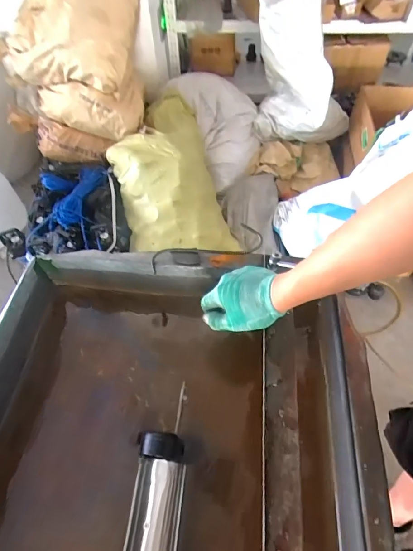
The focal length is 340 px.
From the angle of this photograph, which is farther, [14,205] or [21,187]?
[21,187]

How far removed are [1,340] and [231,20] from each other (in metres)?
1.765

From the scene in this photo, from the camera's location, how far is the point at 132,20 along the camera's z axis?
1.269m

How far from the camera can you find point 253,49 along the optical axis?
1.945 m

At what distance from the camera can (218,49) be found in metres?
1.853

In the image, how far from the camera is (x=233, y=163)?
1.609 m

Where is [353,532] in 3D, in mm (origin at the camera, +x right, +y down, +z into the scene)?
(178, 311, 413)

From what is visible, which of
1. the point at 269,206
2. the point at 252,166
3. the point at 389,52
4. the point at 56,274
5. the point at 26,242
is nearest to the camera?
the point at 56,274

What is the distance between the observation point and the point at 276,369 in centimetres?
50.1

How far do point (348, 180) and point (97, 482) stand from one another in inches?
47.06

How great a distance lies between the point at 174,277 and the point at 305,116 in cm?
121.3

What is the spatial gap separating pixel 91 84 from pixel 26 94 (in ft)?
1.160

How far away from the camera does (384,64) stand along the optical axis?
187.7cm

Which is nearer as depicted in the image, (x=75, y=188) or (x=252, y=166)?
(x=75, y=188)

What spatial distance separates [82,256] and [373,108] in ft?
5.523

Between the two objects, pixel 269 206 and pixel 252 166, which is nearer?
pixel 269 206

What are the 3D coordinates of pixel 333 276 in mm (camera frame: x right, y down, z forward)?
(151, 1, 404)

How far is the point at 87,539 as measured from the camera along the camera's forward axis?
525 mm

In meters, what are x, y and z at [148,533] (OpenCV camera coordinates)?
(-0.083, 0.369, 0.487)

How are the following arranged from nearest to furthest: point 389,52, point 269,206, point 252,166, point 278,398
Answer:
point 278,398 < point 269,206 < point 252,166 < point 389,52

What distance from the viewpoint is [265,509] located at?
406 mm

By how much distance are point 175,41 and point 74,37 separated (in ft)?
1.620

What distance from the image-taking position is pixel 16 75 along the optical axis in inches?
57.76
